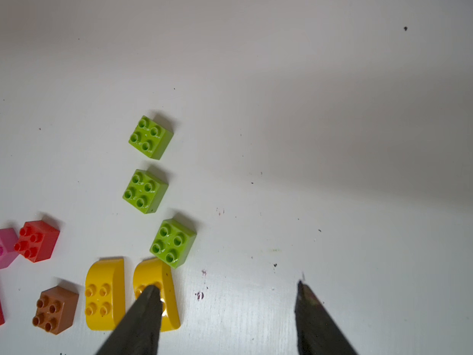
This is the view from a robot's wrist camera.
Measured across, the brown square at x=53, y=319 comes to 39 mm.
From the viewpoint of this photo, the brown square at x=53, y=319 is 261 mm away.
